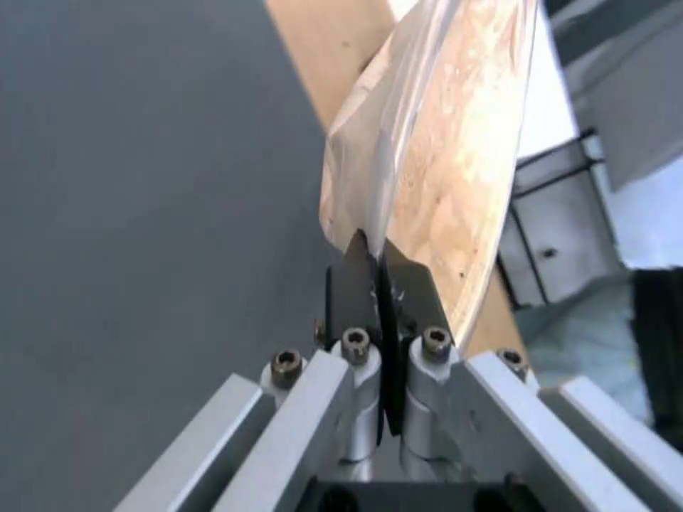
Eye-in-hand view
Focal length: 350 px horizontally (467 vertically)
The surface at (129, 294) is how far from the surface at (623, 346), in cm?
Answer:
120.7 cm
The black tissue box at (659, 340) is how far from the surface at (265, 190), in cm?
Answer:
114.3 cm
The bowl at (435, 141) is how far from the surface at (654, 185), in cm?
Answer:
263.9 cm
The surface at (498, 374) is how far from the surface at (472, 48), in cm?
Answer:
15.6 cm
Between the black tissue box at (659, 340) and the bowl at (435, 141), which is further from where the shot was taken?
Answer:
The black tissue box
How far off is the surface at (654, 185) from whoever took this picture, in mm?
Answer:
2069 mm
